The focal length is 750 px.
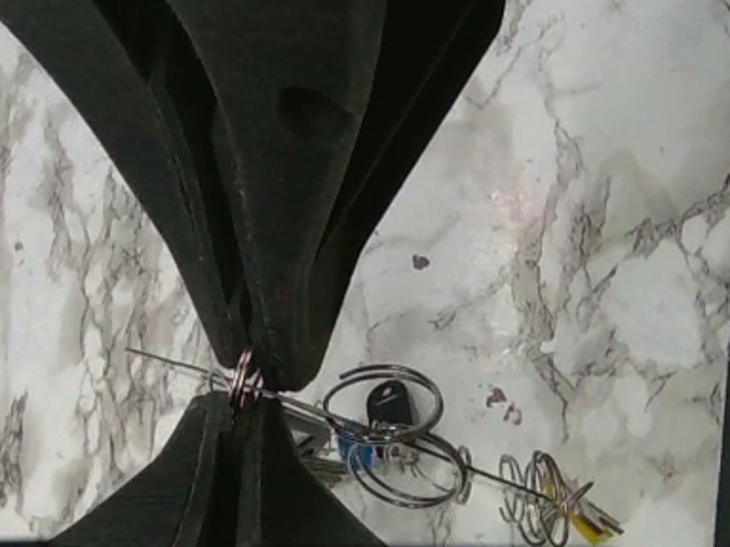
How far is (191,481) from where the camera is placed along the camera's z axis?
0.094 m

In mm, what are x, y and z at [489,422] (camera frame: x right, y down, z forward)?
(57, 70, 352)

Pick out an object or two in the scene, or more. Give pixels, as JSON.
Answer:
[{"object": "keyring", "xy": [392, 371]}]

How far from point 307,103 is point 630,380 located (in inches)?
11.63

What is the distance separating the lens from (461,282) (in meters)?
0.378

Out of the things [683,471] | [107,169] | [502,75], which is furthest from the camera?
[107,169]

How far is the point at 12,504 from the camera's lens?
1.364ft

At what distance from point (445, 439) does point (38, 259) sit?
29.1 centimetres

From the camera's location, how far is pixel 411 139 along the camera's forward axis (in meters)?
0.133

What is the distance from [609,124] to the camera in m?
0.382

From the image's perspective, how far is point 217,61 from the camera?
7.4cm

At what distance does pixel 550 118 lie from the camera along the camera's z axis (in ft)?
1.286

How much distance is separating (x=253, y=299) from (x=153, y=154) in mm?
33

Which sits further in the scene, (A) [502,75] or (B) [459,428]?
(A) [502,75]

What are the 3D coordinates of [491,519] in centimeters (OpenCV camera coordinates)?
(5.6, 11.1, 33.7)

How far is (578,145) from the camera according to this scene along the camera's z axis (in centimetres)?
38.3

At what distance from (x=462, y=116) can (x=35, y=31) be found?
34.4 centimetres

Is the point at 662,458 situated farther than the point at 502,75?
No
